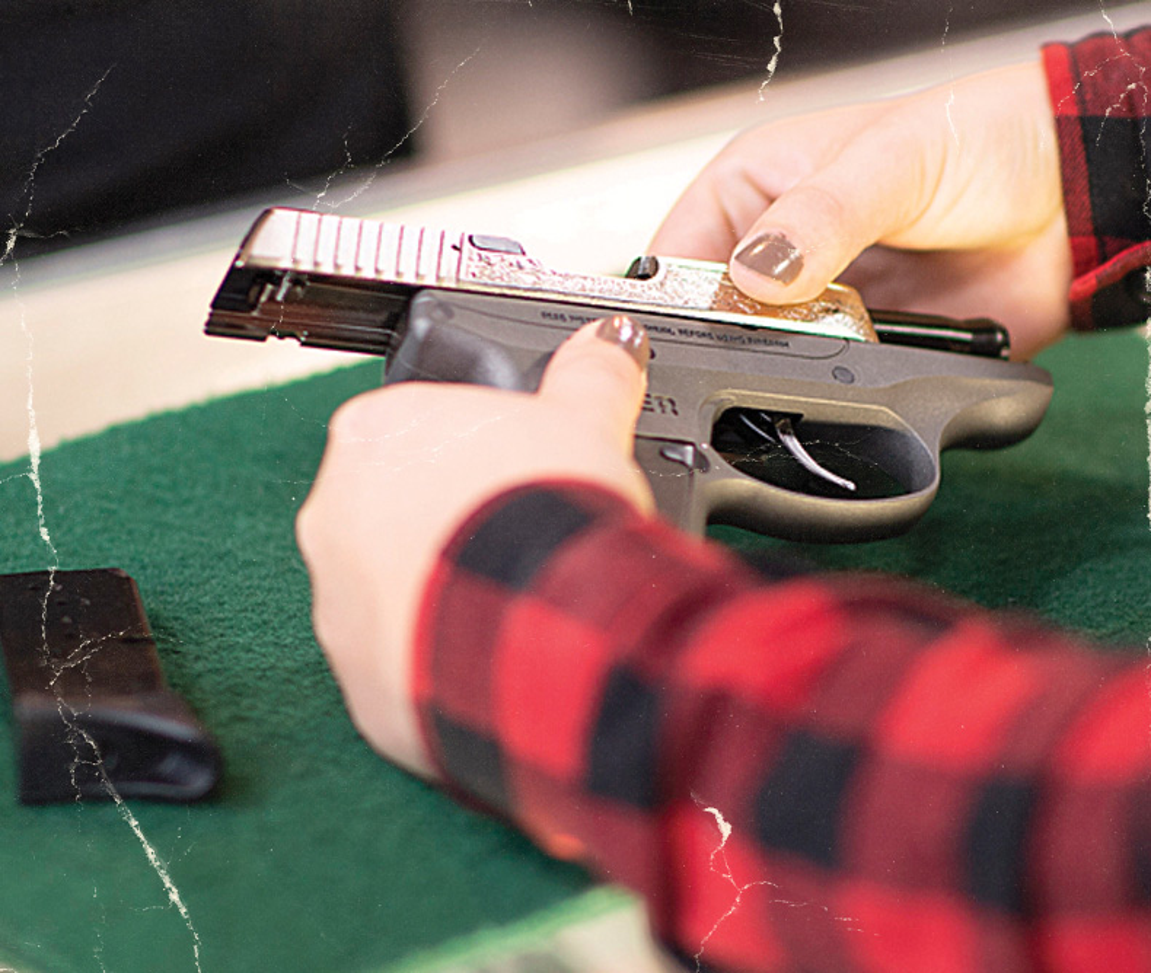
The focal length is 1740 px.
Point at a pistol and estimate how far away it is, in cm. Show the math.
Location: (713, 366)
Endpoints: (235, 261), (1022, 436)
Size in pixels = sqrt((1022 - 235)^2 + (436 - 261)^2) = 806 px
Physical size ≈ 15.2 cm
Distance = focal length * physical size / size in pixels = 1740 * 15.2 / 806 = 32.8 cm
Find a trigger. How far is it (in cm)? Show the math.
Location: (797, 449)
Endpoints: (745, 414), (853, 493)
Size in pixels = sqrt((853 - 745)^2 + (493 - 414)^2) = 134 px
Physical size ≈ 2.6 cm
Distance = focal length * physical size / size in pixels = 1740 * 2.6 / 134 = 33.8 cm
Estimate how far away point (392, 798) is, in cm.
27.5
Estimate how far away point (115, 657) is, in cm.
28.6
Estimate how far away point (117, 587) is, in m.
0.306
